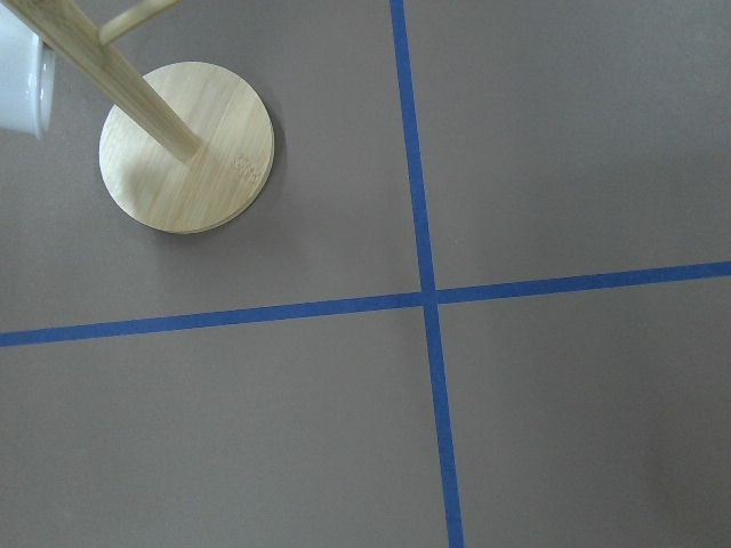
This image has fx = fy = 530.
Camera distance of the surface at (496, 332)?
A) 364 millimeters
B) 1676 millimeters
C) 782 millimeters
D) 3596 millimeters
A) 364 millimeters
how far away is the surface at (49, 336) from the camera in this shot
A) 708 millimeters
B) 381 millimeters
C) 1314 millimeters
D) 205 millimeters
B) 381 millimeters
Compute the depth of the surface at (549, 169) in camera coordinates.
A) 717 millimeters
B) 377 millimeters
B) 377 millimeters
